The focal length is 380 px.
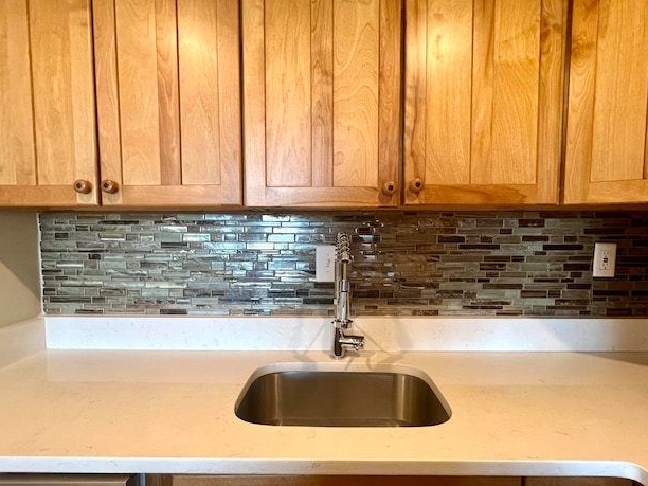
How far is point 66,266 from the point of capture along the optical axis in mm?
1283

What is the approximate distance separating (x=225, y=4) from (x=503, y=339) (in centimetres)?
129

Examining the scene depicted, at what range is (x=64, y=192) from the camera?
991 millimetres

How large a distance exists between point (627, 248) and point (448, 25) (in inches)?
37.2

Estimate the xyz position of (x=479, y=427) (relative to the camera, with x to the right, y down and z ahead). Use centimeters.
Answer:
(32, 38, 77)

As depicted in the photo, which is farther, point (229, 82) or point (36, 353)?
point (36, 353)

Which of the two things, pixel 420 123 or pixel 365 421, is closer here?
pixel 420 123

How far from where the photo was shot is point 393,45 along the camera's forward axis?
3.16 feet

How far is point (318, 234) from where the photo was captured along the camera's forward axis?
127 centimetres

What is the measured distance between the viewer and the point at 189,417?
2.65 feet

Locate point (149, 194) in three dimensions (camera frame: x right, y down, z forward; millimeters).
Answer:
(-457, -127, 987)

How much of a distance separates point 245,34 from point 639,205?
1185 mm

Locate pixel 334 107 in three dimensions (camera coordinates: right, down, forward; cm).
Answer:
(3, -35, 97)

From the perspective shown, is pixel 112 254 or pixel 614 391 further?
pixel 112 254

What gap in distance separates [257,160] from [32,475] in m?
0.79

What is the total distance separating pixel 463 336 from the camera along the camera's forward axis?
1.25 m

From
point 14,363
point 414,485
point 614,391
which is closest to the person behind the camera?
point 414,485

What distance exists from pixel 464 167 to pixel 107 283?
1194 millimetres

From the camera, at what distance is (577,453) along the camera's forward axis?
68 cm

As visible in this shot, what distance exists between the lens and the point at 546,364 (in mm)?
1128

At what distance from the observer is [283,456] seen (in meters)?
0.67

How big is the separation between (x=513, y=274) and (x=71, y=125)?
4.57ft

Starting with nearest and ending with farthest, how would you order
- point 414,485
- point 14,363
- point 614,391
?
point 414,485
point 614,391
point 14,363
